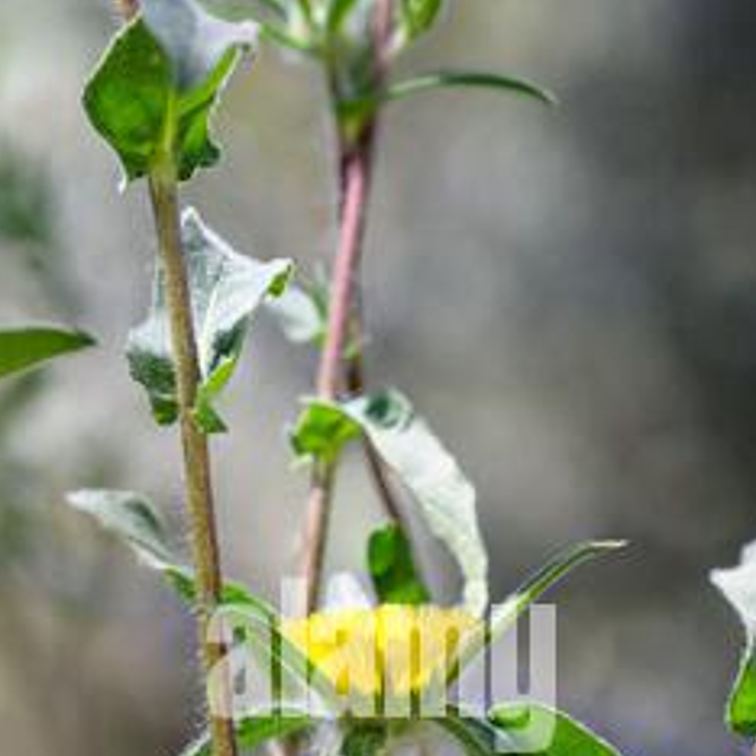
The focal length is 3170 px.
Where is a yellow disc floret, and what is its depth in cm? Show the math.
Pixel: (382, 651)
Edges: (298, 651), (479, 628)
Size in the image = sqrt((479 - 298)^2 + (651 - 628)^2) = 182 px
Actual size: about 1.7 cm
Depth = focal length * actual size / size in the image = 3170 * 1.7 / 182 = 29.6 cm
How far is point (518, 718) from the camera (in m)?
0.29
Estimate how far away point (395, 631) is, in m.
0.30
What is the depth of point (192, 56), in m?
0.26
